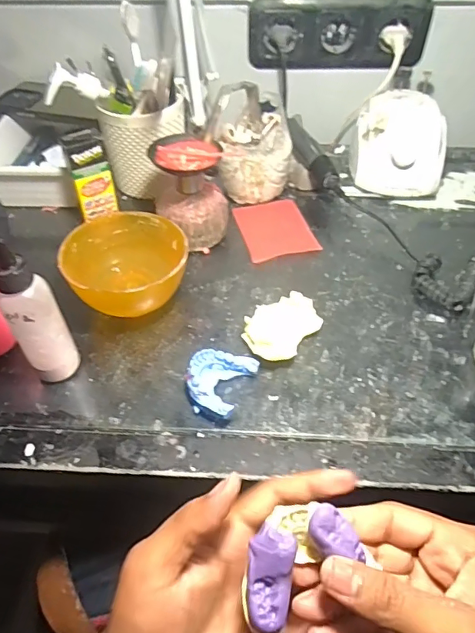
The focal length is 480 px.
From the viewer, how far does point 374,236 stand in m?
0.533

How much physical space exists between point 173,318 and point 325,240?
0.195 meters

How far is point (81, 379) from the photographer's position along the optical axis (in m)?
0.410

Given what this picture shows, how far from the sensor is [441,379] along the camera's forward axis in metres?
0.409

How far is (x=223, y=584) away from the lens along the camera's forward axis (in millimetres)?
277

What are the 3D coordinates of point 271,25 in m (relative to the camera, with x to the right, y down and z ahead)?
(0.041, -0.350, 0.575)

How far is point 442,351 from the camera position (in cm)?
42.7

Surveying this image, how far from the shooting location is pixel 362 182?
22.61 inches

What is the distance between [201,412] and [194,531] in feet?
0.459

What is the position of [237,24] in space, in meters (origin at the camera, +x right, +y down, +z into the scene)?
(-0.001, -0.348, 0.569)

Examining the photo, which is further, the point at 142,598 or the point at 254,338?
the point at 254,338

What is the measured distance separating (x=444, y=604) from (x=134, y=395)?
10.27 inches

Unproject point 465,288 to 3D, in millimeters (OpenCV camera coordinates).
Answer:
(220, -27, 464)

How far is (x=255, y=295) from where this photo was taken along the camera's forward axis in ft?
1.555

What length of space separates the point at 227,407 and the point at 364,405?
11.3 centimetres

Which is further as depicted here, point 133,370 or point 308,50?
point 308,50

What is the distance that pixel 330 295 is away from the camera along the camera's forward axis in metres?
0.472

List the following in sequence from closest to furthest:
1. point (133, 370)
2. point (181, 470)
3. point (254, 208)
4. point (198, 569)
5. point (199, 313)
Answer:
1. point (198, 569)
2. point (181, 470)
3. point (133, 370)
4. point (199, 313)
5. point (254, 208)

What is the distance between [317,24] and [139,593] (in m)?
0.606

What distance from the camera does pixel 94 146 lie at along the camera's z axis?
0.479 meters

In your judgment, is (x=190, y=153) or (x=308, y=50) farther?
(x=308, y=50)

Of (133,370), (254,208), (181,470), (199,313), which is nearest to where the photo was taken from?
(181,470)

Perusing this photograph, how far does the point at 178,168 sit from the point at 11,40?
1.213 ft
